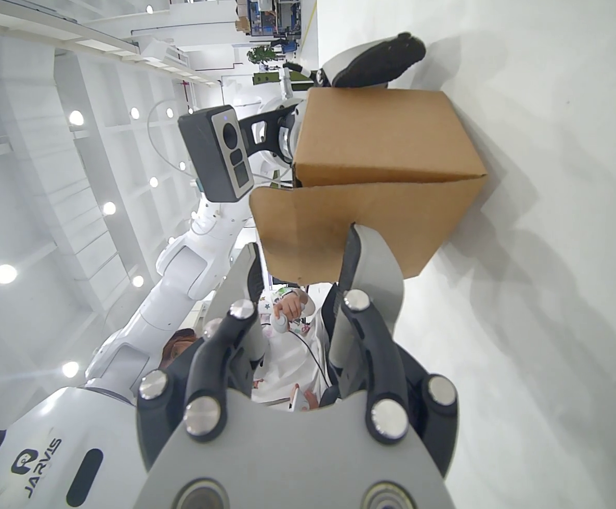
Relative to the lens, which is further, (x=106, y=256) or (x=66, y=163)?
(x=106, y=256)

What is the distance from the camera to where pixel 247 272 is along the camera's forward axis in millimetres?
104

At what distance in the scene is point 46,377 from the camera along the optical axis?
3.462 metres

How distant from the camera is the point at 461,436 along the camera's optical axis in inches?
6.31

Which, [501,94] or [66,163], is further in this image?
[66,163]

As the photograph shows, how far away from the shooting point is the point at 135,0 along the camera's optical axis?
4.458 metres

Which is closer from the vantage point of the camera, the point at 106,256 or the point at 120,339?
the point at 120,339

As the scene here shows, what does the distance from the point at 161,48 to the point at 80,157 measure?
111.93 inches

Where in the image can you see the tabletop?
(553,292)

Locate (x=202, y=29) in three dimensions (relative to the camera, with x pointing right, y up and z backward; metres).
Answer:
(-2.224, 4.710, -4.679)

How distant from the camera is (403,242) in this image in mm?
131

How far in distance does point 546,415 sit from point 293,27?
6.288 m

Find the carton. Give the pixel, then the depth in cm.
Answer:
[387,138], 11.4 cm

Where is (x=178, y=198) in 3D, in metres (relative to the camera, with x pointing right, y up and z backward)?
(-3.550, 1.548, -6.573)

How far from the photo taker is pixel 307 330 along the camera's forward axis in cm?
98.0

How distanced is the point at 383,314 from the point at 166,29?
7.223 metres

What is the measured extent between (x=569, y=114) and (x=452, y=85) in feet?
0.240

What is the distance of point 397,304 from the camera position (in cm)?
9.1

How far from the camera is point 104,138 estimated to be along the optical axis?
448.5 centimetres
